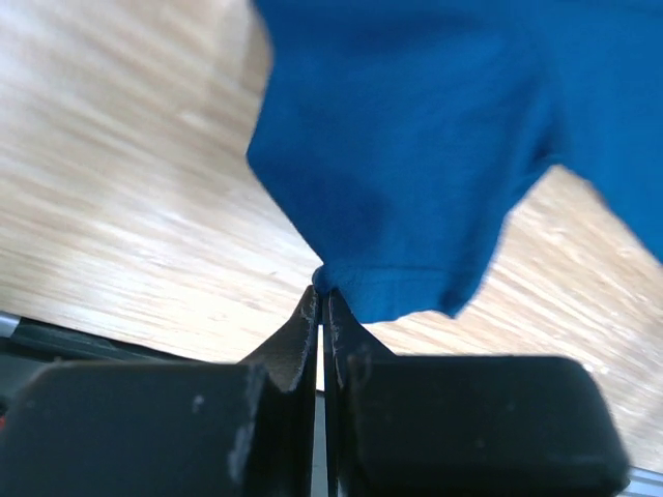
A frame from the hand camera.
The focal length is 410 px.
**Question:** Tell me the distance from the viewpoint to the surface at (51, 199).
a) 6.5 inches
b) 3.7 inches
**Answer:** a) 6.5 inches

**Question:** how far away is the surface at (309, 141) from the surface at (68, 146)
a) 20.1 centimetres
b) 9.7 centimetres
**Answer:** b) 9.7 centimetres

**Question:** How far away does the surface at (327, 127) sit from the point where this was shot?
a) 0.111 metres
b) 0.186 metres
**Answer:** b) 0.186 metres

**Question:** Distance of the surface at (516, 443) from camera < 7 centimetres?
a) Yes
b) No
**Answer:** a) Yes

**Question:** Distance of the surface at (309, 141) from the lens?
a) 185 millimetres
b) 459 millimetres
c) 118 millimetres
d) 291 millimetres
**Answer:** a) 185 millimetres

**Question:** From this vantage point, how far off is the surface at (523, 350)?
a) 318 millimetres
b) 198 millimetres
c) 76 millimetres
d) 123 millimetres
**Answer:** a) 318 millimetres

